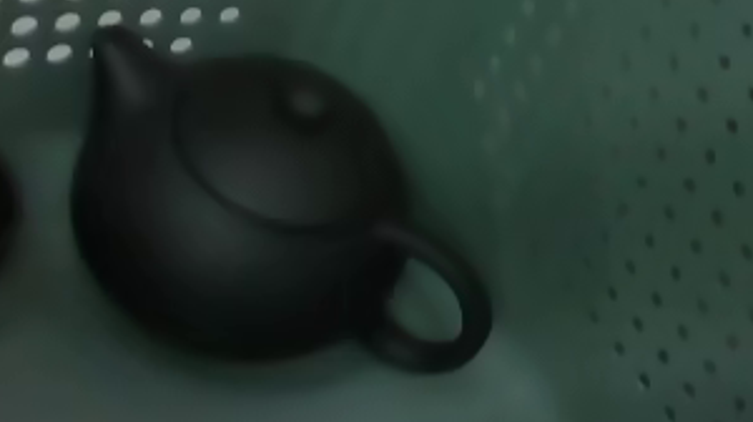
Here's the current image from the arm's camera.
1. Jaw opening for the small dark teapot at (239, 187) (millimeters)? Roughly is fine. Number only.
89
